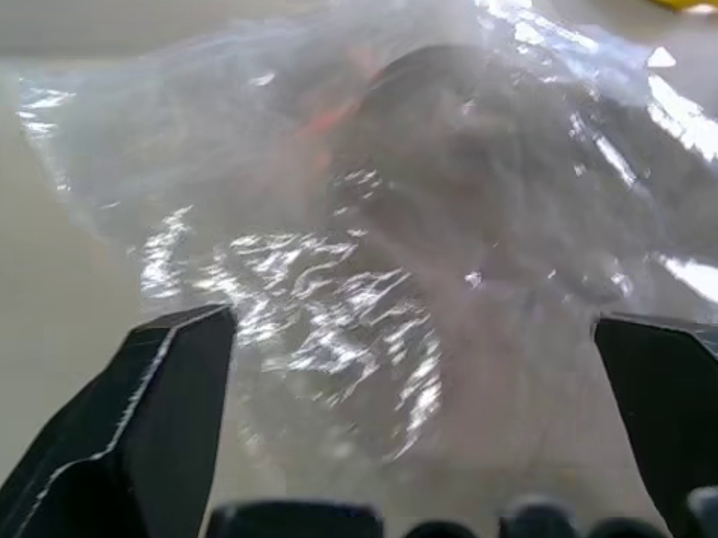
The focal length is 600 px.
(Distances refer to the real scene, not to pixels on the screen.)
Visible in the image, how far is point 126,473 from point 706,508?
0.054 m

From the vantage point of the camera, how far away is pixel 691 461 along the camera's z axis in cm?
7.1

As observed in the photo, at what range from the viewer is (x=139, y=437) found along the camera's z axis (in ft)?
0.198

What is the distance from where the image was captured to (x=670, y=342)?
0.251ft

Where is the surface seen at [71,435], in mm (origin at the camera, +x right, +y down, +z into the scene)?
(-29, 17, 59)

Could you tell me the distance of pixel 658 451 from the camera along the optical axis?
79mm

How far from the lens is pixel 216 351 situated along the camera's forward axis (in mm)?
90

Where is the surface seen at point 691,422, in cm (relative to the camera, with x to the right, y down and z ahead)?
(4.2, 1.9, 7.1)

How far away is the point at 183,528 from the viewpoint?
6.8 cm

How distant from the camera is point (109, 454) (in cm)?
5.7

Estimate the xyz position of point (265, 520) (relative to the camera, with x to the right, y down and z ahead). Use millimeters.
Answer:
(-8, 22, 51)

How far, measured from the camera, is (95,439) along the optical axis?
0.191 feet

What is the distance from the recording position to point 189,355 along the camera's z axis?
7.7 cm
